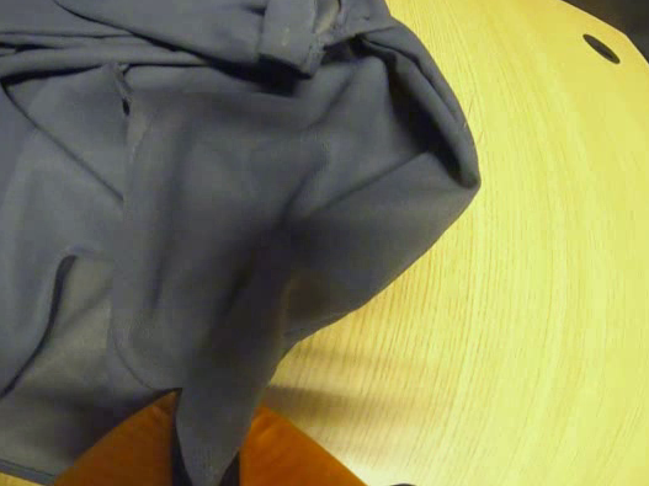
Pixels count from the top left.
<question>Depth estimate for point (441, 332), please. (in metres) Digits only.</question>
<answer>0.179</answer>
<question>Please report the distance between the lens and point (165, 277). (in metres) Digits only.</question>
<answer>0.142</answer>
<question>Which is closest to the camera between point (448, 38) and point (189, 431)?</question>
<answer>point (189, 431)</answer>
<question>In this image, which is closer: point (147, 420) or point (111, 153)?</question>
<answer>point (147, 420)</answer>
<question>Please report the distance between the lens and point (182, 69). (in metres) Digits only.</question>
<answer>0.212</answer>
<question>Between point (448, 38) and point (182, 69), what's the distance in metres? Digits only.</question>
<answer>0.227</answer>
